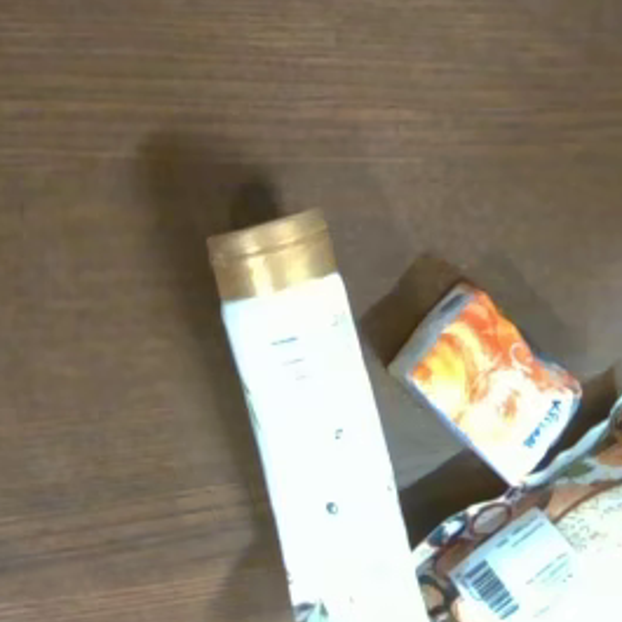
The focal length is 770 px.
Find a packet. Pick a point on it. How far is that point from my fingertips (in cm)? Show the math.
Where the fingertips would meet: at (318, 500), depth ≈ 9.5 cm
Packet: at (498, 393), depth ≈ 32.5 cm
Forward = object depth − fingertip depth = 32.5 − 9.5 = 23.0 cm
Right of the fingertips ≈ 7.4 cm
Down from the fingertips ≈ 3.5 cm
Distance = √(forward² + right² + down²) = √(23.0² + 7.4² + 3.5²) = 24.4 cm
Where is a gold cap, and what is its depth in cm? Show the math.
Pixel: (273, 254)
Opposite edges: (216, 272), (329, 241)
Size in pixels = √((329 − 216)² + (272 − 241)²) = 117 px
Real size ≈ 4.4 cm
Depth = focal length × real size ÷ size in pixels = 770 × 4.4 ÷ 117 = 29.0 cm
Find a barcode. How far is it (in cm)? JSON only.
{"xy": [482, 580], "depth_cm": 32.1}
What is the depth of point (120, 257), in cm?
31.6
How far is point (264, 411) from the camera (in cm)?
29.5
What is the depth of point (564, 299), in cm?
36.3
